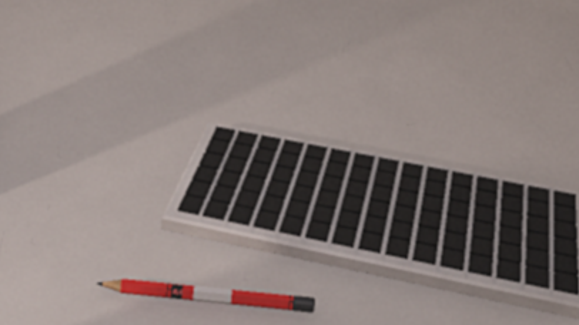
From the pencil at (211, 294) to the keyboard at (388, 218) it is 0.153 meters.
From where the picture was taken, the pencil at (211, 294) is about 0.645 meters away.
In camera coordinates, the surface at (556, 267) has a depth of 0.691 meters.
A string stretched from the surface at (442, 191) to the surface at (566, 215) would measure 0.090 meters.
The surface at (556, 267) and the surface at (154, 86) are 0.376 meters apart.
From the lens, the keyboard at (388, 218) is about 0.721 meters away.
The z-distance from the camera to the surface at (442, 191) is 0.748 meters.
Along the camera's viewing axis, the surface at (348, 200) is 0.729 meters out.
